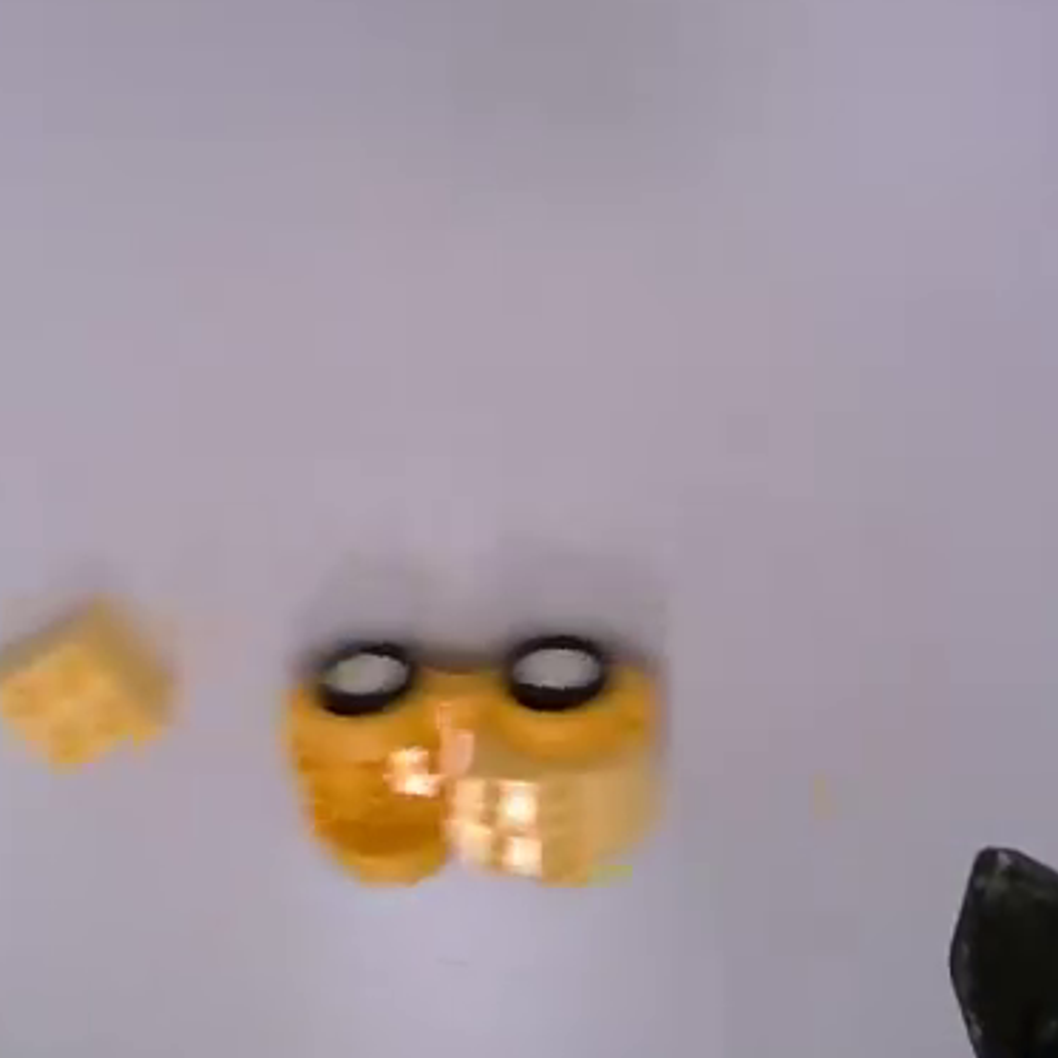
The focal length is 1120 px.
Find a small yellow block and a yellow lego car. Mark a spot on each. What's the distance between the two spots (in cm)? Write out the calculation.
Small yellow block: at (80, 685), depth ≈ 28.6 cm
Yellow lego car: at (509, 764), depth ≈ 26.3 cm
Offset in the image plane ≈ 10.9 cm
Depth offset = 28.6 − 26.3 = 2.3 cm
Total distance = √(offset in the image plane² + depth offset²) = √(10.9² + 2.3²) = 11.1 cm
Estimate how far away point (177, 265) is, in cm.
24.9
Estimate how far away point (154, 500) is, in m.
0.28
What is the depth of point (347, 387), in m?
0.26
